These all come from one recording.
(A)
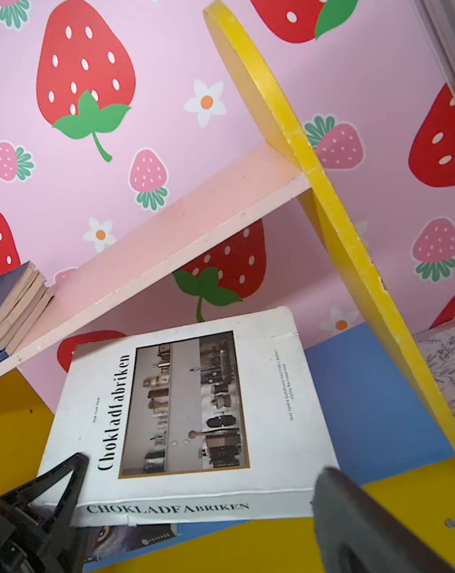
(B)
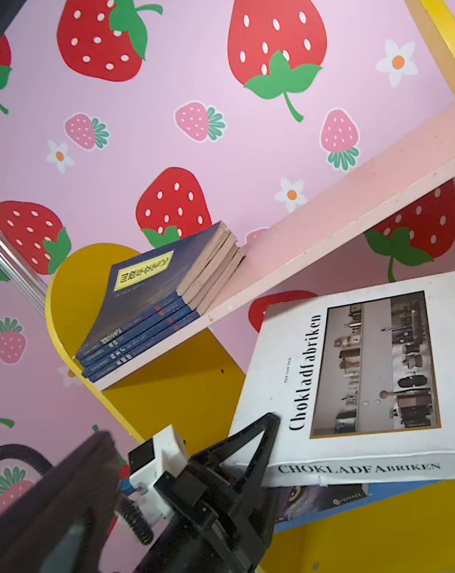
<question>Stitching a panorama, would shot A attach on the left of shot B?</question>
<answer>No.</answer>
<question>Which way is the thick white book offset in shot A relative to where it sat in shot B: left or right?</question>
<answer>Left.</answer>
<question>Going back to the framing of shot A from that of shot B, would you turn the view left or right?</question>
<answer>Right.</answer>
